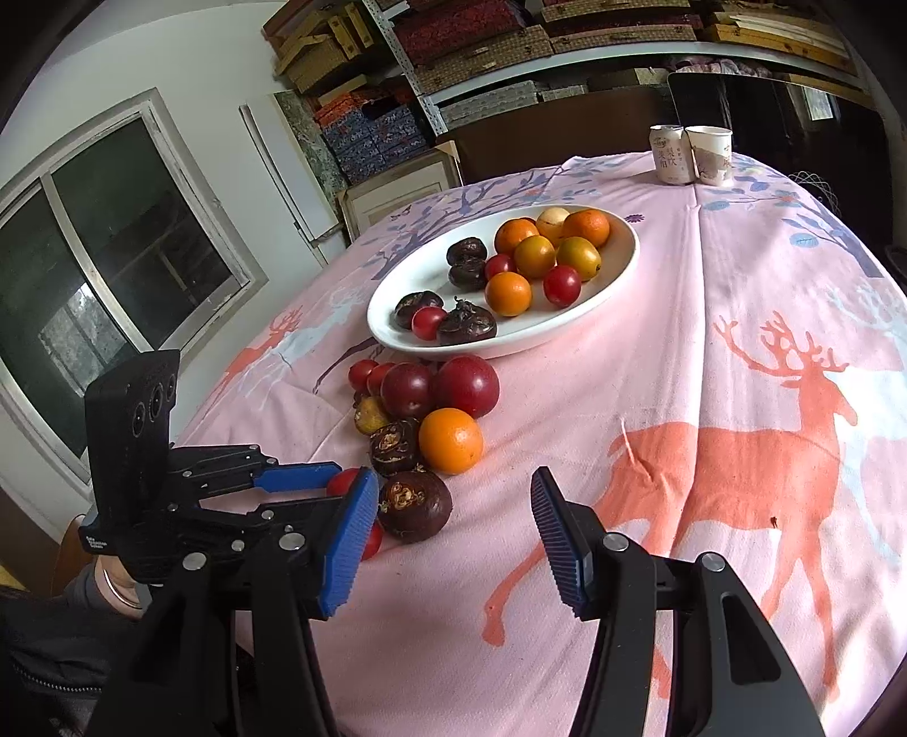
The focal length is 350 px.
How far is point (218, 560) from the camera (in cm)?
6.5
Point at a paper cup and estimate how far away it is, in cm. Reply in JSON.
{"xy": [707, 144], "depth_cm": 29.3}
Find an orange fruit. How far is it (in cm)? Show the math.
Location: (452, 444)
Endpoints: (450, 407), (450, 474)
Size in the image = 474 - 407 = 67 px
Real size ≈ 3.6 cm
Distance = focal length * real size / size in the image = 350 * 3.6 / 67 = 18.8 cm
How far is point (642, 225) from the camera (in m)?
0.318
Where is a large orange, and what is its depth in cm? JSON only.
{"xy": [590, 223], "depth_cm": 27.3}
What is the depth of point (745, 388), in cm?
14.9
